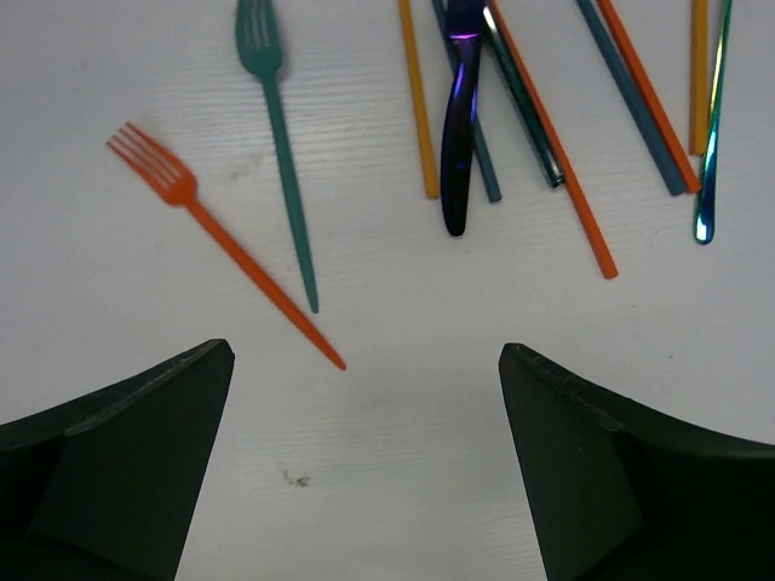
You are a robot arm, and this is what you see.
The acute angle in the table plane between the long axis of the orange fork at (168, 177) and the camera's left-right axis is 45 degrees.
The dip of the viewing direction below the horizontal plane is 84 degrees.
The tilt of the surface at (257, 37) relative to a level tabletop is 13 degrees.
